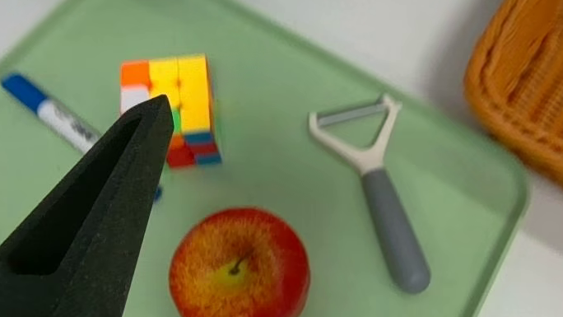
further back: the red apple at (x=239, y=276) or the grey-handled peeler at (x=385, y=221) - the grey-handled peeler
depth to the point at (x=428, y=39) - 42.9 cm
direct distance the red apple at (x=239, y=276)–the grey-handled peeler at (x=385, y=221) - 11.1 cm
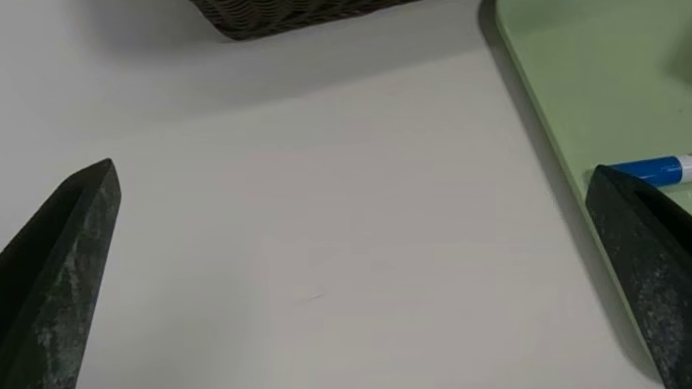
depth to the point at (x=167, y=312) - 32.9 cm
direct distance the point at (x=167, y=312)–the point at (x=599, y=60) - 29.2 cm
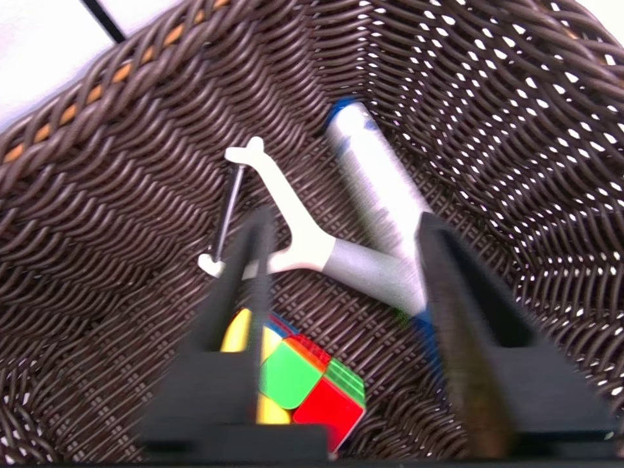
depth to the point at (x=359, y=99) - 22.0 cm
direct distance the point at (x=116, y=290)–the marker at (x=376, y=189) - 13.9 cm
